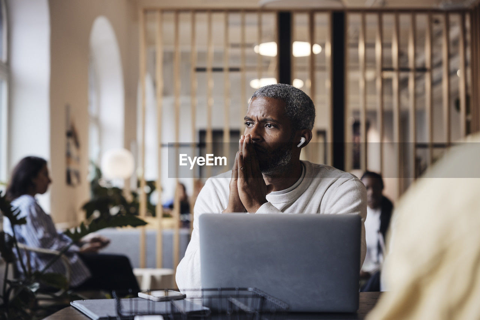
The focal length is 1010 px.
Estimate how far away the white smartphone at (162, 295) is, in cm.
233.6
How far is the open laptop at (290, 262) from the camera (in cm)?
216.4
